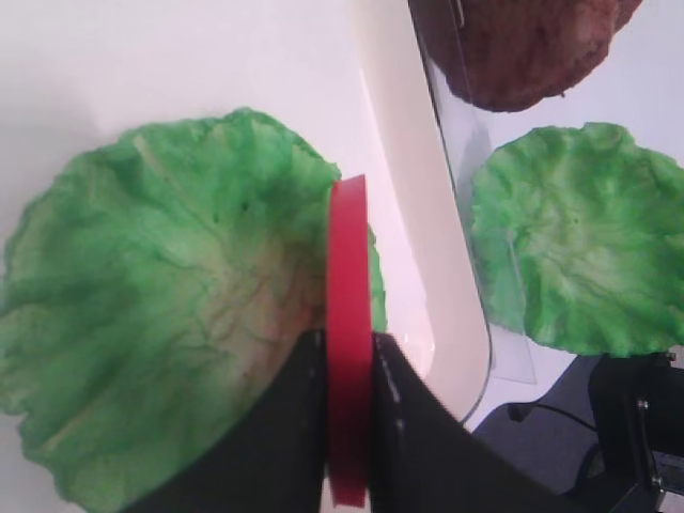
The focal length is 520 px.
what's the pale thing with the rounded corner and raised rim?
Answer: It looks like a white tray.
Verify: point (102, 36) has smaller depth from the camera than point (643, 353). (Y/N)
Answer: Y
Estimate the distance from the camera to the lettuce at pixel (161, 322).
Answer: Around 13.7 cm
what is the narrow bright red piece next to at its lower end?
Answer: Its lower end is next to the dark, blurry gripper fingers.
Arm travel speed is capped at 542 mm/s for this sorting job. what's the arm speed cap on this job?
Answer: The arm speed is capped at 542 mm/s.
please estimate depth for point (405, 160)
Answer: Around 22.2 cm
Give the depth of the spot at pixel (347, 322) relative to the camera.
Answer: Around 10.0 cm
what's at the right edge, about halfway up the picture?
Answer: a crinkled green lettuce leaf
